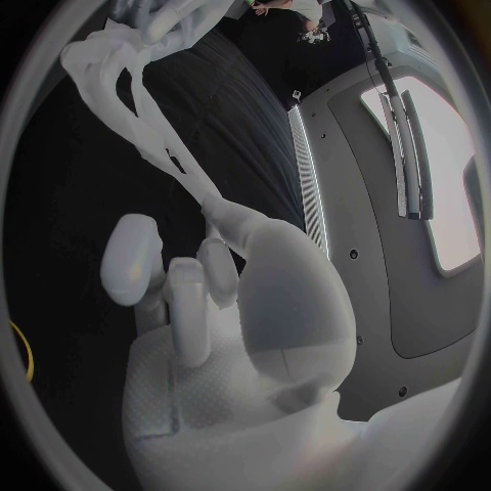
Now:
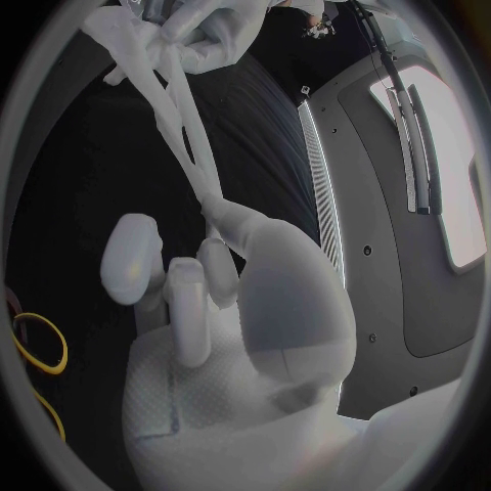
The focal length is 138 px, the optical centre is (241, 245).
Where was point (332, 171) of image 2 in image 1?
[320, 175]
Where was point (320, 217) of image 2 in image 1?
[307, 220]
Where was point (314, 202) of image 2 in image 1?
[301, 205]
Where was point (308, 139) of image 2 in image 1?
[297, 143]
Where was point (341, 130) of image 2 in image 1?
[330, 135]
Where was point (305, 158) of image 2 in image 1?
[293, 161]
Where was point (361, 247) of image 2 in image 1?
[348, 250]
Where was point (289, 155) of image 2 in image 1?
[278, 158]
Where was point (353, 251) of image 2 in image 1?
[339, 255]
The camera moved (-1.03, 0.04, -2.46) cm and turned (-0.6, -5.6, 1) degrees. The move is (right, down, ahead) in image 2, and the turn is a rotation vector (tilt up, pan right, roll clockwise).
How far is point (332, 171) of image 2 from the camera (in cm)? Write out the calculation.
Match in image 1: (320, 175)
Lens distortion: too large to triangulate
Depth by eye ≈ 136.5 cm
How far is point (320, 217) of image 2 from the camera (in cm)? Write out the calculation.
Match in image 1: (307, 220)
Lens distortion: too large to triangulate
Depth by eye ≈ 145.2 cm
